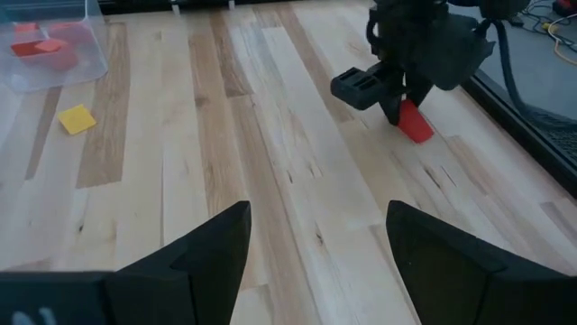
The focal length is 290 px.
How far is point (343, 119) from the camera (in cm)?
39.6
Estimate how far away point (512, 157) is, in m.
0.367
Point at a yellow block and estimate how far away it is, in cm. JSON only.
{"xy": [77, 120], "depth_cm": 36.1}
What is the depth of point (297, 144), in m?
0.363
